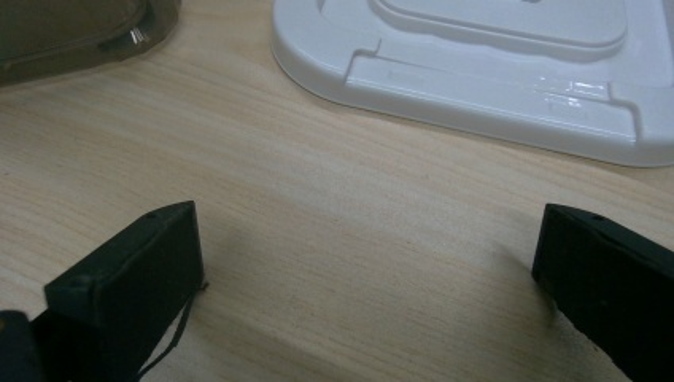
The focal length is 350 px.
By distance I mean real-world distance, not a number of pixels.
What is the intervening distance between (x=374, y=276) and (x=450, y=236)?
2.6 centimetres

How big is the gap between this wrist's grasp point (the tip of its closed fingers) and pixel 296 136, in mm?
34

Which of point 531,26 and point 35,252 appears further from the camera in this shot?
point 531,26

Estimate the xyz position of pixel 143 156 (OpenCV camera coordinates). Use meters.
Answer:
(-0.065, -0.011, 0.115)

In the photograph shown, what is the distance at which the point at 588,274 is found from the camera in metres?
0.070

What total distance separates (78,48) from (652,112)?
0.674 feet

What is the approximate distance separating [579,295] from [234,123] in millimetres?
110

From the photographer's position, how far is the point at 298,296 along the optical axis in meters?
0.095

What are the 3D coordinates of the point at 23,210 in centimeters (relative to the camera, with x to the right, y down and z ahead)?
(-9.7, 0.6, 10.7)

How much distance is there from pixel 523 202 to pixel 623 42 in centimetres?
8.2

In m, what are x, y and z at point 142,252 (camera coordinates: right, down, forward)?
(-0.034, 0.011, 0.061)

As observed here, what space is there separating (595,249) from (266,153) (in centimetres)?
9.2

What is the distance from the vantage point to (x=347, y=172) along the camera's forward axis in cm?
11.2

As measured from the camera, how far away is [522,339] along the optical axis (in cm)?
8.9

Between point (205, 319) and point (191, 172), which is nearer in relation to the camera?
point (205, 319)

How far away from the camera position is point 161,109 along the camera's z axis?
0.125 m

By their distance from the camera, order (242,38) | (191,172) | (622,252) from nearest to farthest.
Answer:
(622,252), (191,172), (242,38)

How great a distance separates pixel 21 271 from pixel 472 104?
14.5cm

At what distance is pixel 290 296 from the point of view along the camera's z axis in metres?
0.095

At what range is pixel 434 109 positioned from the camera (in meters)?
0.117

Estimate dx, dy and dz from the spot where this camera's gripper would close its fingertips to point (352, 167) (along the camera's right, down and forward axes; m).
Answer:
(-0.004, -0.014, 0.001)

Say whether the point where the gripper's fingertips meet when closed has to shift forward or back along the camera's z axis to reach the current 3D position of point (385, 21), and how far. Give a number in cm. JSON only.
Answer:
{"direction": "forward", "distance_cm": 2.1}

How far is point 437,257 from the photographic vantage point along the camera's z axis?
0.100 m

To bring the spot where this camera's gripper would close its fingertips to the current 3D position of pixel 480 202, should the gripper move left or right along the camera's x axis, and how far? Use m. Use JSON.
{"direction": "right", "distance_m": 0.036}

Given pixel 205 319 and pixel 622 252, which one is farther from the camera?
pixel 205 319

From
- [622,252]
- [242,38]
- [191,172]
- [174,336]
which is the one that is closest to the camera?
[622,252]

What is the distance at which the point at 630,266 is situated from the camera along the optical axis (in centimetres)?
6.1
